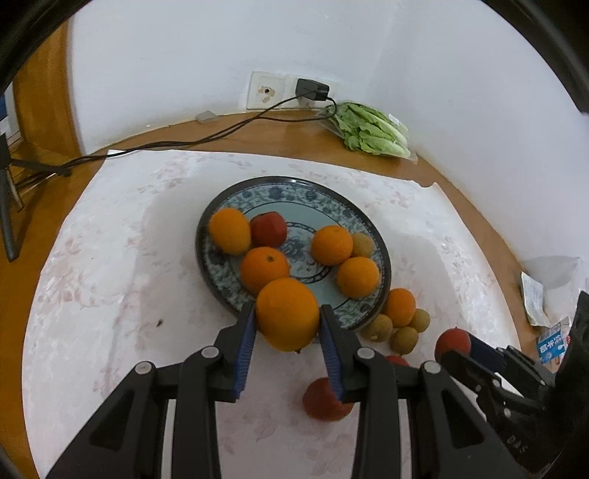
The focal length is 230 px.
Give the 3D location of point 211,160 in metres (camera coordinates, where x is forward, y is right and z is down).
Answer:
(0.270, -0.098, -0.121)

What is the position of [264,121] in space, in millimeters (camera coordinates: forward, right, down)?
(385, -42, -252)

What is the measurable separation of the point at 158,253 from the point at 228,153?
18.5 centimetres

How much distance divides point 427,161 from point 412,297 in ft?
1.811

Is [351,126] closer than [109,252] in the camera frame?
No

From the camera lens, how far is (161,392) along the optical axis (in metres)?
0.062

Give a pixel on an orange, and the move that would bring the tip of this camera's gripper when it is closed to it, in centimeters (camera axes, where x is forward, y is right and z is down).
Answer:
(287, 319), offset (-2.9, 0.1, -0.4)

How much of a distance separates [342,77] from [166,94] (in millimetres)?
451

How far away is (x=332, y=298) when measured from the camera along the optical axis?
17.9cm

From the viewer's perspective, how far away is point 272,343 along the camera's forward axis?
0.109 metres

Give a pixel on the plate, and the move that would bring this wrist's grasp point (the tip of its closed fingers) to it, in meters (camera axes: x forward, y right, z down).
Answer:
[295,188], offset (0.113, 0.010, -0.105)

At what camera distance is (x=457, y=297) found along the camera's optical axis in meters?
0.223

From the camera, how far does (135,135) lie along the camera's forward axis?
0.286 m

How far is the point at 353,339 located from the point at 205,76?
0.432 metres

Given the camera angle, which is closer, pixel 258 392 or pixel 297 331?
pixel 297 331

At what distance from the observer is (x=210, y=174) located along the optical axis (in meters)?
0.251

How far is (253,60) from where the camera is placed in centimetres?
31.3

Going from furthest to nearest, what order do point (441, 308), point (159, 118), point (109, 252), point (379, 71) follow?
point (379, 71) > point (159, 118) > point (441, 308) > point (109, 252)

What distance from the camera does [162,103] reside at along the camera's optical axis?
279mm
